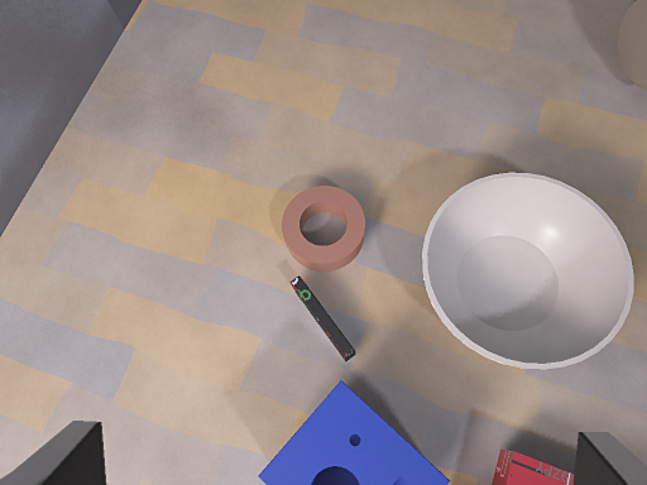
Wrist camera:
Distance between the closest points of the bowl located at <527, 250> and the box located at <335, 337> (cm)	5.4
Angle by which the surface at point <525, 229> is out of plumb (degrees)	53
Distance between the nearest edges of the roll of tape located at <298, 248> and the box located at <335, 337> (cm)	1.1
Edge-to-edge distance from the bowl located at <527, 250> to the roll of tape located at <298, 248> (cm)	4.2
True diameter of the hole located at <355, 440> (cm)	0.6
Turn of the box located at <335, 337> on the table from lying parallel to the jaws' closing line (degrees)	53
